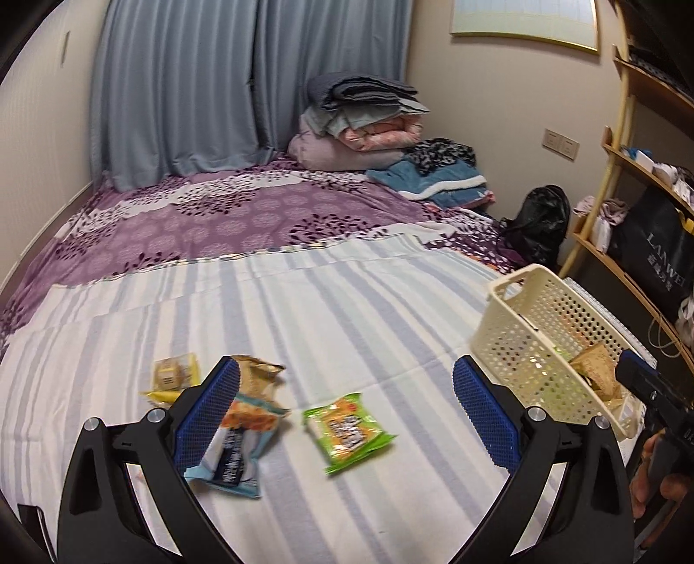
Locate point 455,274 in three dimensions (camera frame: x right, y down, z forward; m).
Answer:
(0.236, -0.021, 0.534)

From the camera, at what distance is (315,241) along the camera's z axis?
74.2 centimetres

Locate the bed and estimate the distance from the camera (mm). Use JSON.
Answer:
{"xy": [303, 304], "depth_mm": 419}

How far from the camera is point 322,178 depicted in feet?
3.834

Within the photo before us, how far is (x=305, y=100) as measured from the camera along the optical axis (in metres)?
1.291

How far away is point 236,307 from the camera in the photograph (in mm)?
399

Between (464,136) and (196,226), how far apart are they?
1.342 metres

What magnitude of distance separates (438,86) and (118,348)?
180.9cm

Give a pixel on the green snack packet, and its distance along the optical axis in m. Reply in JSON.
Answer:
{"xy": [347, 430], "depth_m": 0.230}

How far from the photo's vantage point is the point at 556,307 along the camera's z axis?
1.152ft

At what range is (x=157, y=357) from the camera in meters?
0.296

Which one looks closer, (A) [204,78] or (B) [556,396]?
(B) [556,396]

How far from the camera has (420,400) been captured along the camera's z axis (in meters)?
0.286

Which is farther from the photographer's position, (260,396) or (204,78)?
(204,78)

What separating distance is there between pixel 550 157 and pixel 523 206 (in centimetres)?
28.4

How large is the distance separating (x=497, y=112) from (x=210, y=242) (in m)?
1.360

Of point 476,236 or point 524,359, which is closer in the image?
point 524,359

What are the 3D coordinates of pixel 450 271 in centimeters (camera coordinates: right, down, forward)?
(23.1, -2.9, 54.7)

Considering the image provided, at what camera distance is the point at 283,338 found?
354 mm
